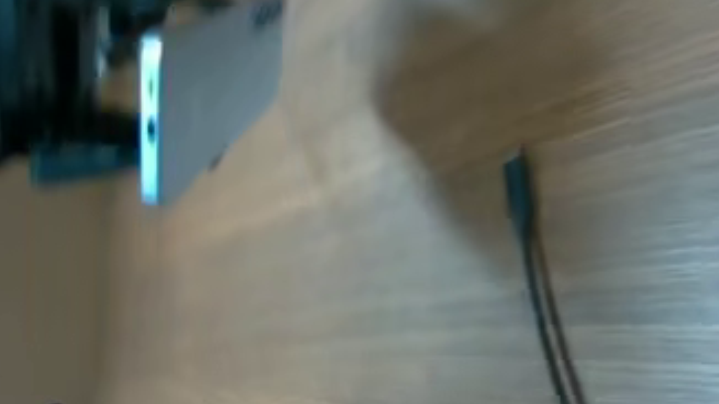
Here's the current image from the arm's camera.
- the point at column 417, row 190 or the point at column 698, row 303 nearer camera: The point at column 698, row 303.
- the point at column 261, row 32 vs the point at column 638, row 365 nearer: The point at column 638, row 365.
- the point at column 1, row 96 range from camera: 30.4 cm.
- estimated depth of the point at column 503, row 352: 29.6 cm.
